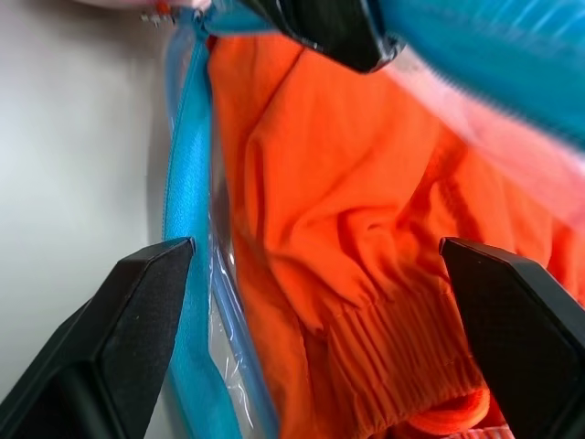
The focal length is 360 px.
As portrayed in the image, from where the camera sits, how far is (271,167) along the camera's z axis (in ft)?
0.317

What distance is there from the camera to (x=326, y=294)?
0.306 feet

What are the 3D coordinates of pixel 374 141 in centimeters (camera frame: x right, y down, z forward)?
(2.6, -2.3, 10.9)

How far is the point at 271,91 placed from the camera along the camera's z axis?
0.105m

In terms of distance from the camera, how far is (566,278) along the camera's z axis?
0.118 metres

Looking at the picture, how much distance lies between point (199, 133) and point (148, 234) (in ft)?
0.125

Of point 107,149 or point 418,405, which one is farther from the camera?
point 107,149

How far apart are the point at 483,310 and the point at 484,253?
0.041 ft

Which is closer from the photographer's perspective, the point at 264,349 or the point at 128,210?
the point at 264,349

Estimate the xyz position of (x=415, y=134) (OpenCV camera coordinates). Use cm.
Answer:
(4.0, -2.7, 11.3)

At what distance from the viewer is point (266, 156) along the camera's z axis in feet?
0.319

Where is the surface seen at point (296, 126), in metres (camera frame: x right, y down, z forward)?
(0.002, -0.026, 0.101)

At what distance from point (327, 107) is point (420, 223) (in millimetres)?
44

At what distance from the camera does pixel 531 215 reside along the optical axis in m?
0.121

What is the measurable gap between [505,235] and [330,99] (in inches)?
2.71

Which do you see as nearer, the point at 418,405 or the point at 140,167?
the point at 418,405

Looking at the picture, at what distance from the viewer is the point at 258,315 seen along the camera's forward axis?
0.095 m

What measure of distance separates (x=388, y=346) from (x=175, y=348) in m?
0.057

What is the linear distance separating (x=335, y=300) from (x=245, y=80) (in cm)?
6.7

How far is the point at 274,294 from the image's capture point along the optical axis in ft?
0.316

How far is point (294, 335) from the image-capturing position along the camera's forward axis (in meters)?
0.093
